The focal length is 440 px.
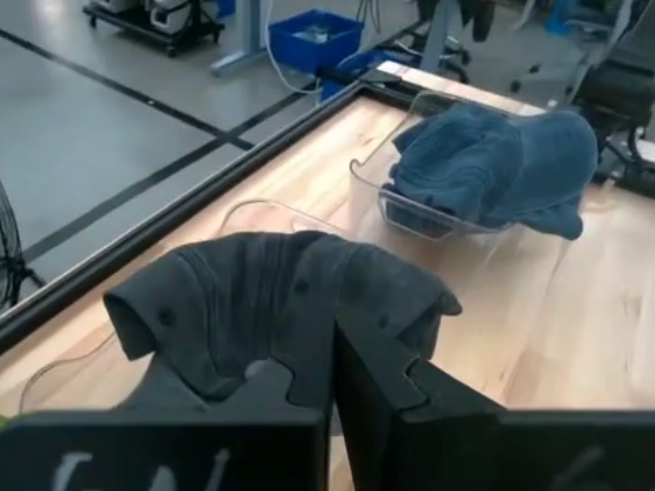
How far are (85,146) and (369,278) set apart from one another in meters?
2.231

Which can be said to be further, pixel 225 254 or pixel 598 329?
pixel 598 329

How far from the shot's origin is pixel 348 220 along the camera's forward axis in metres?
0.555

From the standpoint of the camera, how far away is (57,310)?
406 millimetres

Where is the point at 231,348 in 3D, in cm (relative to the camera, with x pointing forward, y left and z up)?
(26.2, 5.8, -6.2)

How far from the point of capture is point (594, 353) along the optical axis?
451 mm

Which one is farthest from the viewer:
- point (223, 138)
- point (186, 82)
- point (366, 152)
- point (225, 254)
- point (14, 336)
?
point (186, 82)

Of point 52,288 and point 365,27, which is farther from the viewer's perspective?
point 365,27

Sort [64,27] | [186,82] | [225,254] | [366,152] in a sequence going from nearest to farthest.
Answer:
[225,254]
[366,152]
[186,82]
[64,27]

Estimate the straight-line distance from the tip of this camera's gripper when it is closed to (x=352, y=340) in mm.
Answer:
27

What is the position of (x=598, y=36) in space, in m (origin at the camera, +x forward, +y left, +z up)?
(3.377, -1.970, 1.530)

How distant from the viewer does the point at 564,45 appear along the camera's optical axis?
374.6cm

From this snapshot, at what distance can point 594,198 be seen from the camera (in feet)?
2.128

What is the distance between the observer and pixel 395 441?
0.061m

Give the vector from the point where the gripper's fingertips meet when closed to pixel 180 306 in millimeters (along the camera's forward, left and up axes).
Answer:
(115, 78, -12)

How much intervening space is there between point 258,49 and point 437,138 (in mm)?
2868

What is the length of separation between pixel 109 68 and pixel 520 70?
2824mm

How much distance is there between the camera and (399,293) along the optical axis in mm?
241

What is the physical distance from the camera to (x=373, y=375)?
7.0 centimetres

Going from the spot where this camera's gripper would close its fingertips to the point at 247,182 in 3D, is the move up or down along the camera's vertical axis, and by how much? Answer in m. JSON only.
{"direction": "up", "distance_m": 0.105}

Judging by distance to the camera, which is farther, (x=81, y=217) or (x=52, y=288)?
(x=81, y=217)

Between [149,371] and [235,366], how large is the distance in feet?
0.168

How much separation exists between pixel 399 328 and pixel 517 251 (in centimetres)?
36.6

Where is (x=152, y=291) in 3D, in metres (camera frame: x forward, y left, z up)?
(0.217, 0.089, -0.023)

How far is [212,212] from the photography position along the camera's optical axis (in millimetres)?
538

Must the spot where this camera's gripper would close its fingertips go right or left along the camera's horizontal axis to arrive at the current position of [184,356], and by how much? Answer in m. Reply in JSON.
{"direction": "left", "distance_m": 0.075}

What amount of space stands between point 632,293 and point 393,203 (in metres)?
0.291
